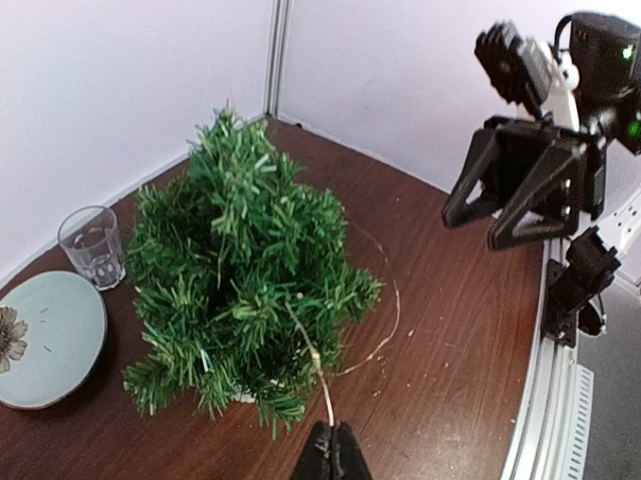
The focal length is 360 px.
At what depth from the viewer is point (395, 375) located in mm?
404

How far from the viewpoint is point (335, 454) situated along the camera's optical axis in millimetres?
72

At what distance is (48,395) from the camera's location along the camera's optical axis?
296mm

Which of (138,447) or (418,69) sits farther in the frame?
(418,69)

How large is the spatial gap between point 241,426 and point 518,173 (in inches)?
13.91

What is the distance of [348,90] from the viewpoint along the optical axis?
76.2 centimetres

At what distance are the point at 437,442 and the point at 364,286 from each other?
0.798 ft

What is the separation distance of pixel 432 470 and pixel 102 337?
40.5cm

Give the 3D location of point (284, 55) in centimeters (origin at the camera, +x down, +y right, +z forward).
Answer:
(-44.9, -8.8, 78.9)

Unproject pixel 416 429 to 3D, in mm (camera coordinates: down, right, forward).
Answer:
(215, 109, 356)

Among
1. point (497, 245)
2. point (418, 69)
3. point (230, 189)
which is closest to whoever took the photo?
point (230, 189)

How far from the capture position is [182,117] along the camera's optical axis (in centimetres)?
64.7

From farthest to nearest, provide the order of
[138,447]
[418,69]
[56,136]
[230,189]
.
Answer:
[418,69] > [56,136] > [138,447] > [230,189]

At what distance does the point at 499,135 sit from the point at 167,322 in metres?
0.26

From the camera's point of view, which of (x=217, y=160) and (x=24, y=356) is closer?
(x=217, y=160)

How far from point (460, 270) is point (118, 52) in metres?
0.66

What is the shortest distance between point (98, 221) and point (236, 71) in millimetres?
468

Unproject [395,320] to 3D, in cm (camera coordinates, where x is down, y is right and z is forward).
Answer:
(10.8, 10.1, 46.4)

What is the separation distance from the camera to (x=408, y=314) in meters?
0.47

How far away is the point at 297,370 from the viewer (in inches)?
9.07

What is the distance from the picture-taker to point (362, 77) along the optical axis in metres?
0.73

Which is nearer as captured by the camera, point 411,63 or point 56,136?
point 56,136

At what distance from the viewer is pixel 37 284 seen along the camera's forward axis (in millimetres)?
387
